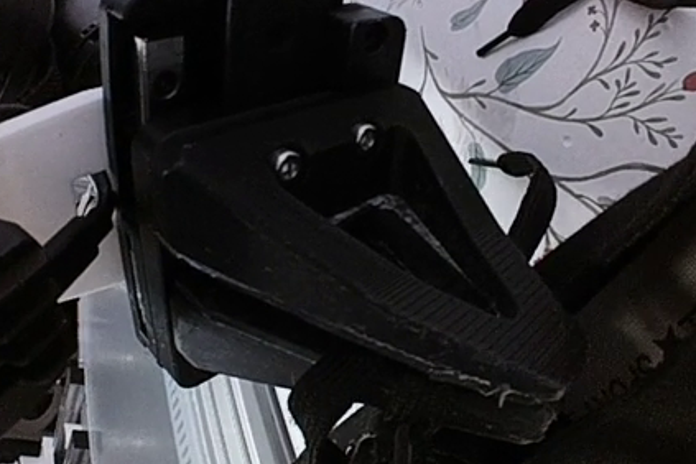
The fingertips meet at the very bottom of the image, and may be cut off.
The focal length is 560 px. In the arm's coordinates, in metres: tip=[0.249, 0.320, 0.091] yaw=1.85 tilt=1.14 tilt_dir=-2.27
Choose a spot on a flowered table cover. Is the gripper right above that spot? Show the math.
Flowered table cover: at (607, 92)
Where the gripper would land: (618, 420)
Error right in the image ≈ 0.014 m
Error up in the image ≈ 0.102 m
Image right, in the arm's axes = (cos(yaw), sin(yaw)) = (cos(1.85), sin(1.85)) = (-0.276, 0.961)
Image up, in the arm's axes = (-sin(yaw), cos(yaw)) = (-0.961, -0.276)
Move = error right × image right + error up × image up = 0.014 × (-0.276, 0.961) + 0.102 × (-0.961, -0.276) = (-0.102, -0.015) m
Goal = tip + move = (0.249, 0.320) + (-0.102, -0.015) = (0.147, 0.305) m
Length of the move = √((-0.102)² + (-0.015)²) = 0.103 m
Lined up (within 0.02 m)? 0.103 ≥ 0.02, so no
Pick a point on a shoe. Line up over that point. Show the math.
Shoe: at (677, 301)
Where the gripper would land: (618, 420)
Error right in the image ≈ 0.030 m
Error up in the image ≈ 0.029 m
Image right, in the arm's axes = (cos(yaw), sin(yaw)) = (cos(1.85), sin(1.85)) = (-0.276, 0.961)
Image up, in the arm's axes = (-sin(yaw), cos(yaw)) = (-0.961, -0.276)
Move = error right × image right + error up × image up = 0.030 × (-0.276, 0.961) + 0.029 × (-0.961, -0.276) = (-0.036, 0.021) m
Goal = tip + move = (0.249, 0.320) + (-0.036, 0.021) = (0.213, 0.341) m
Length of the move = √((-0.036)² + 0.021²) = 0.042 m
Lined up to begin with (within 0.02 m)? 0.042 ≥ 0.02, so no
